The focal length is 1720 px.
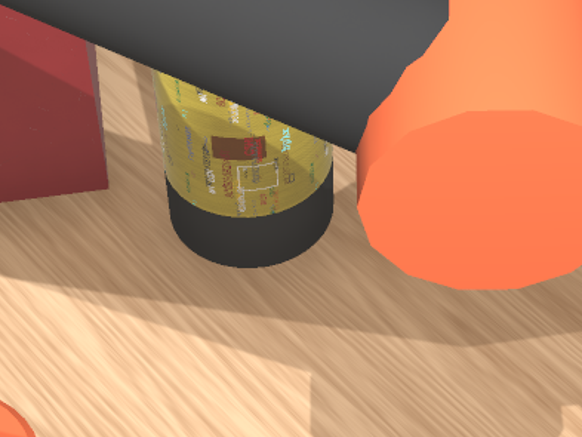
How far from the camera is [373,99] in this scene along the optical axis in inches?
18.40

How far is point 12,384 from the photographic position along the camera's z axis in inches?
33.45

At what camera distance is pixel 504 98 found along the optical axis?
444 millimetres

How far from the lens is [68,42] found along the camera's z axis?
0.851m

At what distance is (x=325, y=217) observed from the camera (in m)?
0.900

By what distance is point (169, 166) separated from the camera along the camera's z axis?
869mm

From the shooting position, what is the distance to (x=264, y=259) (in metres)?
0.890

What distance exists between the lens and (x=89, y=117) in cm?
89.2
